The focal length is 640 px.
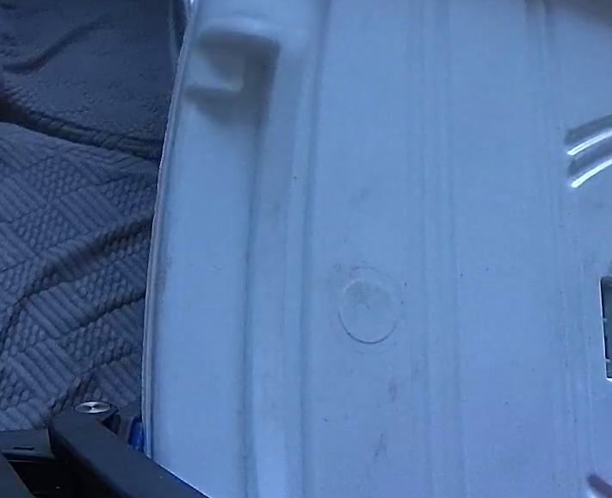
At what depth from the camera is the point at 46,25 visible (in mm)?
826

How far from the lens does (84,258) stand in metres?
0.67

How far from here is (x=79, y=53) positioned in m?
0.83

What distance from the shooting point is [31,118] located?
745mm

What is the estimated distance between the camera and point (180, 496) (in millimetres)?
79

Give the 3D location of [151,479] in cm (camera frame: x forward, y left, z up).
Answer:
(8.3, 2.2, -3.1)

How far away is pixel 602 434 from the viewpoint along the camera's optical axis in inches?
5.04

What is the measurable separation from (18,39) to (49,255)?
12.62 inches

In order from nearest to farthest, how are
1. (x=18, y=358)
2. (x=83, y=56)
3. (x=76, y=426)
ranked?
(x=76, y=426), (x=18, y=358), (x=83, y=56)

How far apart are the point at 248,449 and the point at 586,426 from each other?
0.07m

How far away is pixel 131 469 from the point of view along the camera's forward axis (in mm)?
85

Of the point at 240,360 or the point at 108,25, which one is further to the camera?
the point at 108,25

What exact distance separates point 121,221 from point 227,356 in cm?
62.7

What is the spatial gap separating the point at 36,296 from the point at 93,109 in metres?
0.26

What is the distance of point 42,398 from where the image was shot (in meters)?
0.59

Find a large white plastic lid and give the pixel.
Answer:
[455, 169]

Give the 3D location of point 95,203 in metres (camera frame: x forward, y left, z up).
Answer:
(0.706, 0.240, 0.048)
